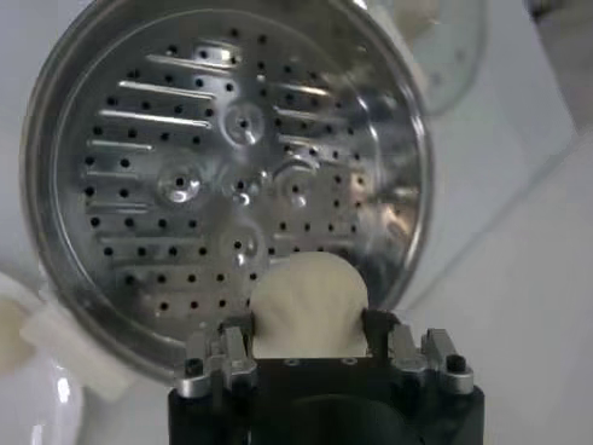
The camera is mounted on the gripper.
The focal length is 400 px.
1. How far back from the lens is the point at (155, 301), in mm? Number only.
327
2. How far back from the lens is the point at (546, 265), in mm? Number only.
546
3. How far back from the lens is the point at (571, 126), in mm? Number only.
719
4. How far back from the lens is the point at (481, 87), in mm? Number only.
630
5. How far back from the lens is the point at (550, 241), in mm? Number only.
578
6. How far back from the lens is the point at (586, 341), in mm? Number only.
432
